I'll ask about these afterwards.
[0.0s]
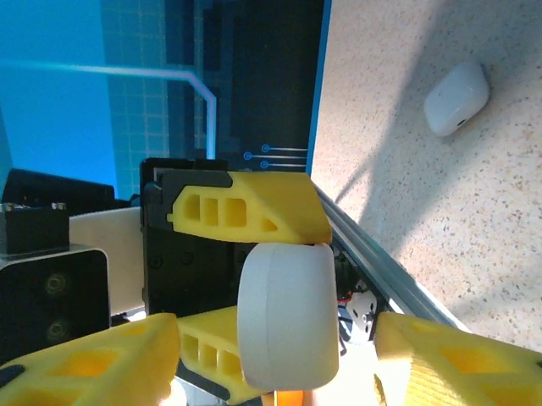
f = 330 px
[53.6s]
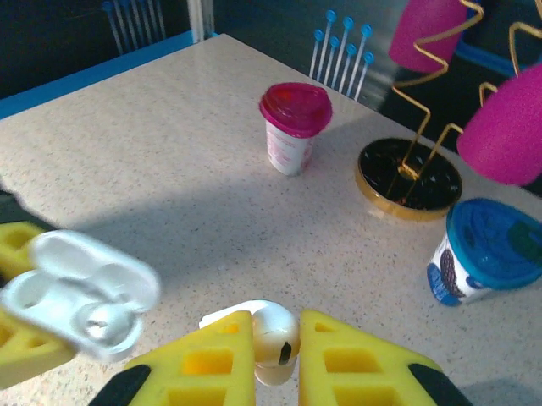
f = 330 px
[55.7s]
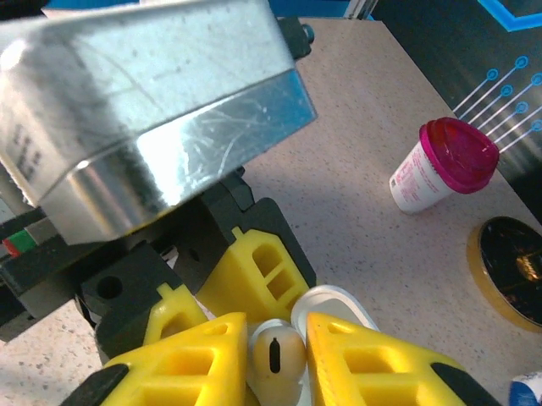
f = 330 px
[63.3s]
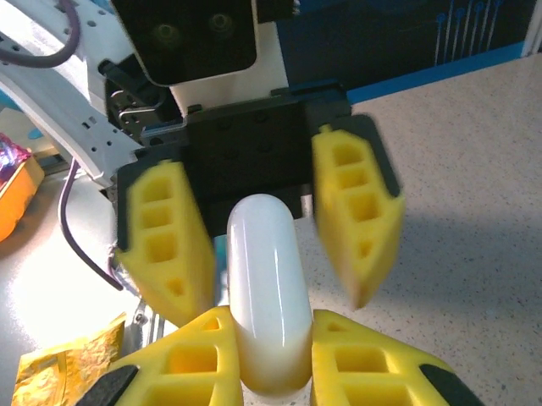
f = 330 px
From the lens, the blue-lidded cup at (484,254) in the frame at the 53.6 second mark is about 31.1 centimetres away.
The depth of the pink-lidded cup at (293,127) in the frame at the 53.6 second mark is 41.3 centimetres.
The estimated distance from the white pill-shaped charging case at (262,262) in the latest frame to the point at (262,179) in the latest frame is 7.9 centimetres.
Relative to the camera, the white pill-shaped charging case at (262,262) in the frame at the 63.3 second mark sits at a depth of 8.6 centimetres.
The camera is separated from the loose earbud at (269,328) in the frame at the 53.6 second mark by 8.6 centimetres.
